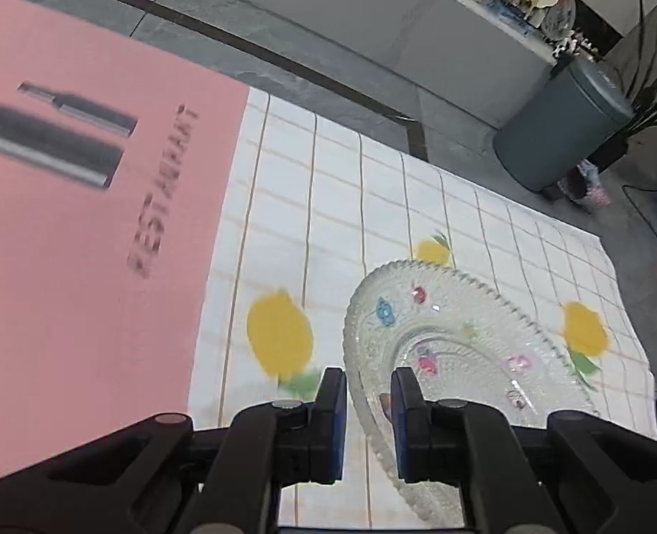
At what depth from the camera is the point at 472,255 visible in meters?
0.512

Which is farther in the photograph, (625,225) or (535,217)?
(625,225)

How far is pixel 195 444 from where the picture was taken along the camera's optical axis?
0.305 feet

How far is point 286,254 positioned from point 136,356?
5.61 inches

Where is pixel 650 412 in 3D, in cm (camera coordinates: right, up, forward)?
(37.4, -17.5, 53.2)

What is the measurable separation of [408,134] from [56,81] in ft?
3.683

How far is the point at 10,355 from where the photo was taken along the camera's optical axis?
0.836ft

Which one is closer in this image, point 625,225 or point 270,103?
point 270,103

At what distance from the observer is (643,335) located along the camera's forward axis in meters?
1.482

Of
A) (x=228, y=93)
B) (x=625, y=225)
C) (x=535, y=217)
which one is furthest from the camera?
(x=625, y=225)

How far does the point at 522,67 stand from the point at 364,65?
48.5 centimetres

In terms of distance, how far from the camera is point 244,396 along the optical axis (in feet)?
1.040

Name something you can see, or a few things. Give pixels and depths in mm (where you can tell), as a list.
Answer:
- clear cut-glass plate [467, 342]
- grey bin [568, 126]: 1388 mm

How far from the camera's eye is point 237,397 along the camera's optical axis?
31.4cm

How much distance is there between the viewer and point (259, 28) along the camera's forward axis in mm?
1307

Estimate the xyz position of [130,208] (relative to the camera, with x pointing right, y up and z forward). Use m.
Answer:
(-0.134, 0.038, 0.345)

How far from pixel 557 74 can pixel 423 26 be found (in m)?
0.431

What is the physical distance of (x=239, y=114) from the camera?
45.2cm
